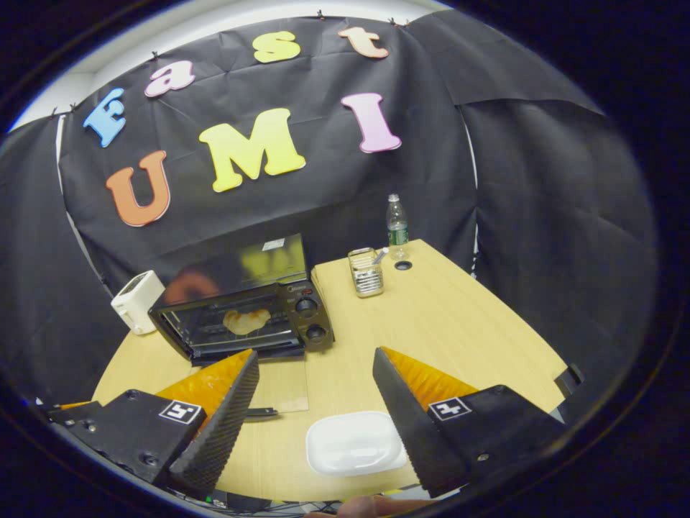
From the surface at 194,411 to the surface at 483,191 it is 115.8 centimeters.
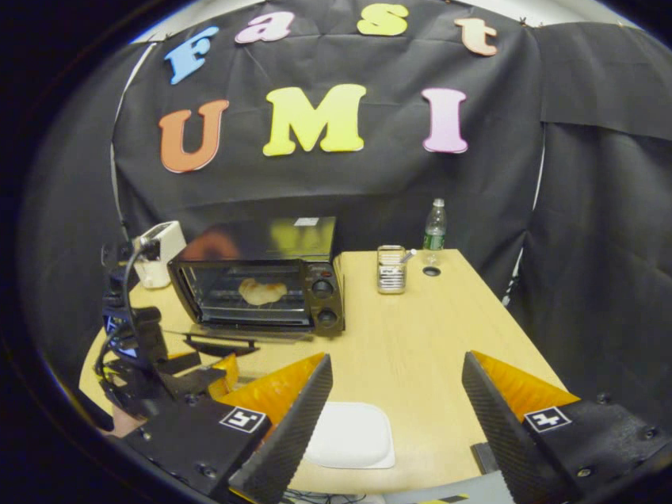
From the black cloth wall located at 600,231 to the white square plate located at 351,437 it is 93.9 centimeters.
